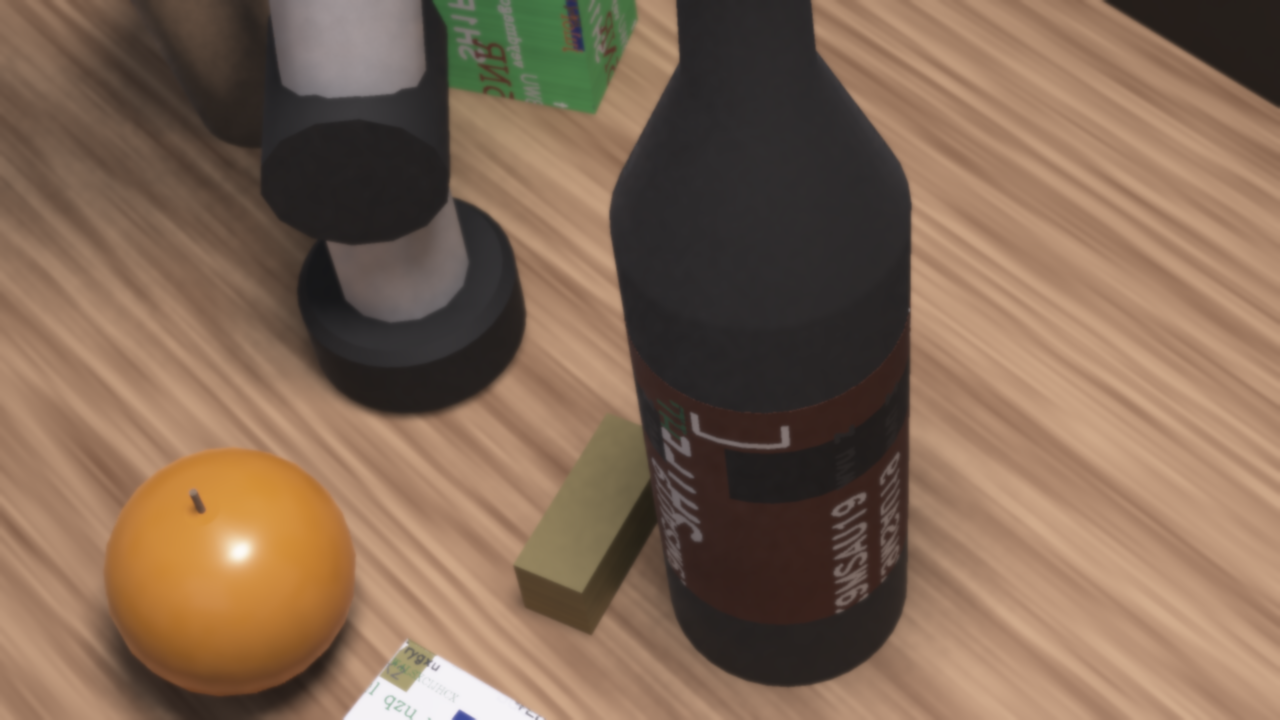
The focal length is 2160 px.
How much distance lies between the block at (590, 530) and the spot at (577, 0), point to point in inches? 8.0 in or so.
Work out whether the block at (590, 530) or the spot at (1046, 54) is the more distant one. Probably the spot at (1046, 54).
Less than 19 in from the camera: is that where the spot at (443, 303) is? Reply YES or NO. NO
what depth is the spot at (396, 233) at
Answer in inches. Its depth is about 26.5 in.
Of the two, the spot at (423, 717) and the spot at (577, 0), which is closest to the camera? The spot at (423, 717) is the nearer one.
